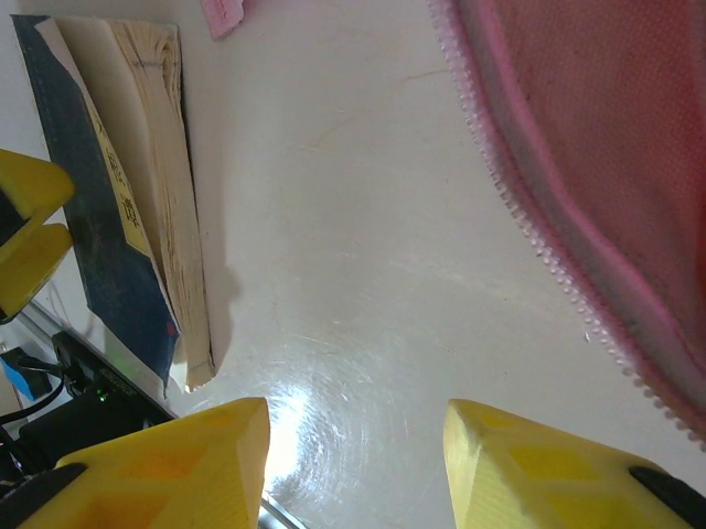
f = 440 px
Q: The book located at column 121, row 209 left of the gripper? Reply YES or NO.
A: YES.
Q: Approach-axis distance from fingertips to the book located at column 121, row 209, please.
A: Estimated 5.4 in.
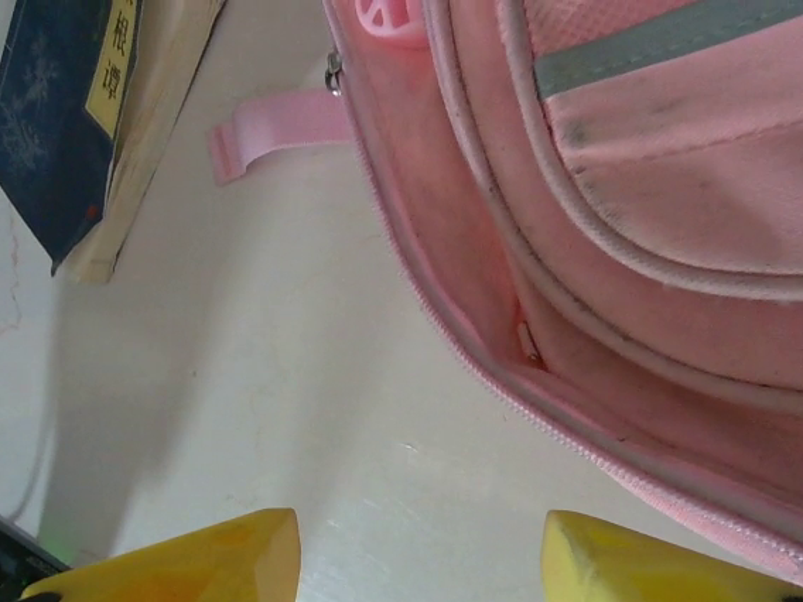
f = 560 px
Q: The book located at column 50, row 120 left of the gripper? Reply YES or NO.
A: YES.
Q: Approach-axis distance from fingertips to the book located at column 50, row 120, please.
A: Estimated 9.6 in.
